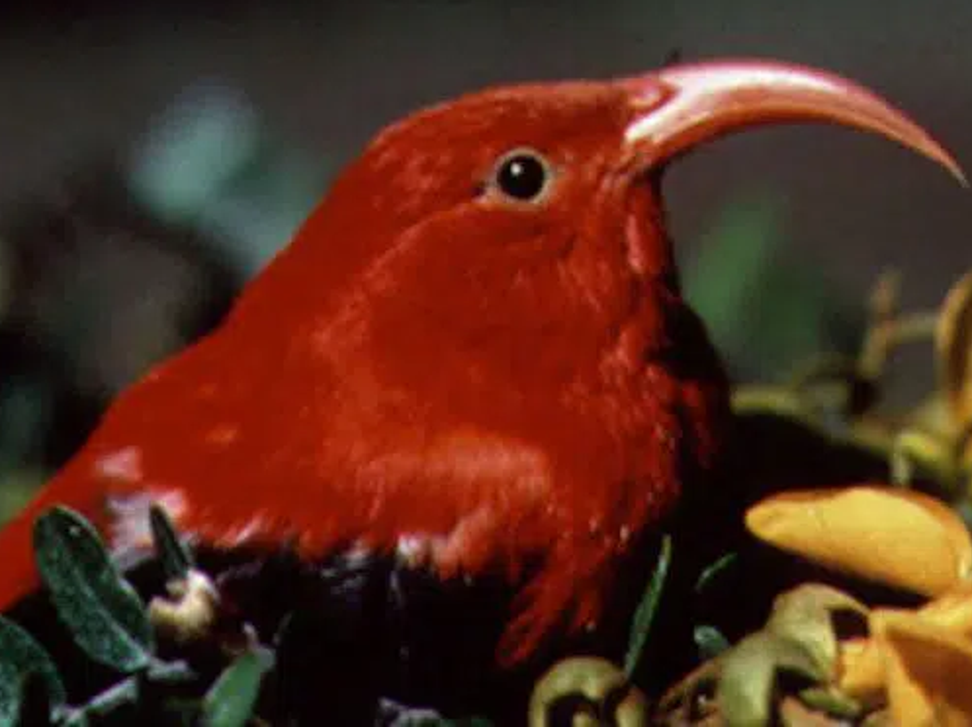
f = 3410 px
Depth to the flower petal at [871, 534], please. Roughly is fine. Around 11 in.
